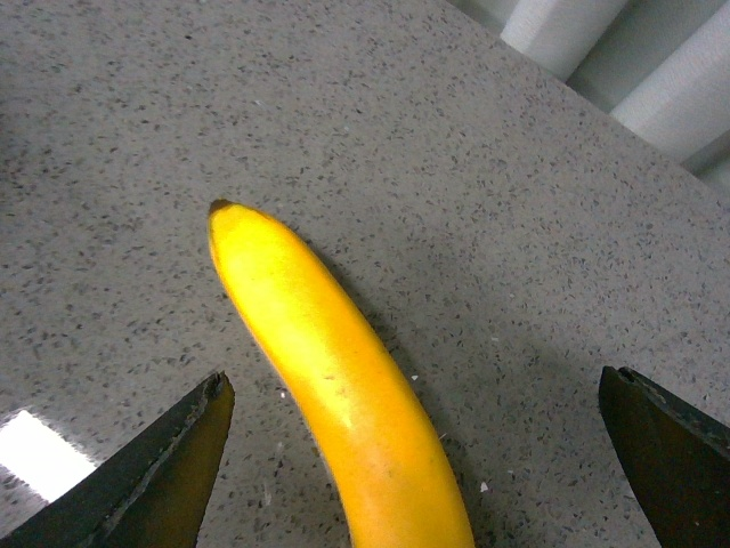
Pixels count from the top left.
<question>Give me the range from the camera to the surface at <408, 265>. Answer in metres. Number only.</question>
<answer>0.190</answer>
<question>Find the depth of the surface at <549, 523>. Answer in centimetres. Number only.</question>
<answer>16.7</answer>
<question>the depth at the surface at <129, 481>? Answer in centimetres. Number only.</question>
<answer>6.8</answer>
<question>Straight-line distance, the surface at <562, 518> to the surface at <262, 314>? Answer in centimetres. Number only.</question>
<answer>13.4</answer>
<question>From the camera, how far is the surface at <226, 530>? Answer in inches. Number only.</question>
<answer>6.0</answer>
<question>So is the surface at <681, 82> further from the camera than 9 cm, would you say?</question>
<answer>yes</answer>
